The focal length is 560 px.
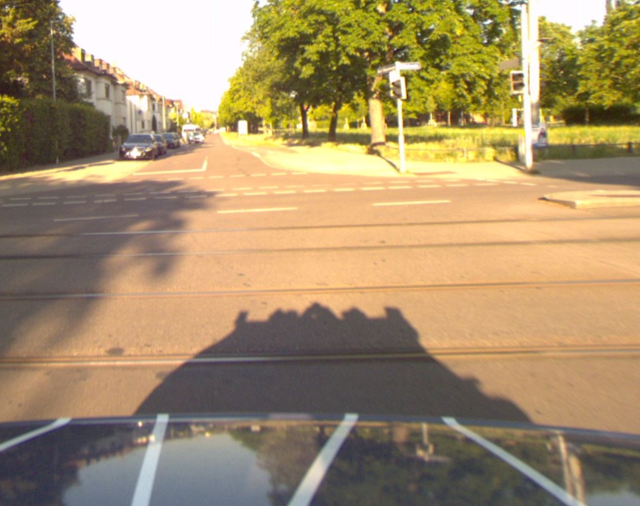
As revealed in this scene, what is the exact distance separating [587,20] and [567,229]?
51.6m

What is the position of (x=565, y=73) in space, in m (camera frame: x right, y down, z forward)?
(21.31, -16.67, 56.40)

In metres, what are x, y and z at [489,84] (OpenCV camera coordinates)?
(6.78, -7.22, 25.43)

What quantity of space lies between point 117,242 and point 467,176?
12449mm

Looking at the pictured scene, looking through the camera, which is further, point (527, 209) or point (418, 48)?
point (418, 48)

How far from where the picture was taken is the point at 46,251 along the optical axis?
7.08 meters

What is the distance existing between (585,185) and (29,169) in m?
19.1

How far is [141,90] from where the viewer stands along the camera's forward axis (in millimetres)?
72642

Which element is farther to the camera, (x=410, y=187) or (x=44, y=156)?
(x=44, y=156)

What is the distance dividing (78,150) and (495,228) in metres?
25.3

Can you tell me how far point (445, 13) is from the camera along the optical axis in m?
20.4

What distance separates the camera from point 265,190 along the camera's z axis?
14.9 metres

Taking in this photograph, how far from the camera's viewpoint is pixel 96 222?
9.55 metres

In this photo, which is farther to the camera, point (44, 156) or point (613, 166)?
point (44, 156)

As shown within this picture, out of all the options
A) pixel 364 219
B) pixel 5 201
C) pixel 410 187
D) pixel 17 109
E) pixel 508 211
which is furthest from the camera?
pixel 17 109

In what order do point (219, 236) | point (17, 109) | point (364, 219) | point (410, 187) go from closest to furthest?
point (219, 236) → point (364, 219) → point (410, 187) → point (17, 109)

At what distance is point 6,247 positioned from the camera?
736 centimetres

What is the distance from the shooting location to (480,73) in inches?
878

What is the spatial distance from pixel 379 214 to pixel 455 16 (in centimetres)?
1192

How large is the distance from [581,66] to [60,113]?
41.9 m

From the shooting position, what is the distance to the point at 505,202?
41.1 ft

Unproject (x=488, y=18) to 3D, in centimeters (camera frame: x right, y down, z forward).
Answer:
(682, -991, 2483)

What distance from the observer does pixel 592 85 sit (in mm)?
49305
